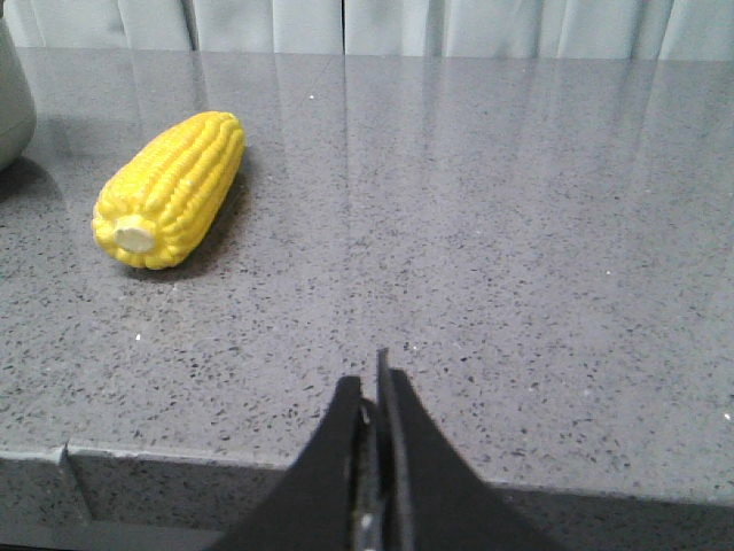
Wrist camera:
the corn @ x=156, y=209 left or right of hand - Left.
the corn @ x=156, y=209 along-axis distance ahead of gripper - 5.9 in.
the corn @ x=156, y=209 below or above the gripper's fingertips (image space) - Above.
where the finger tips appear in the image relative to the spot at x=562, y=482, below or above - Above.
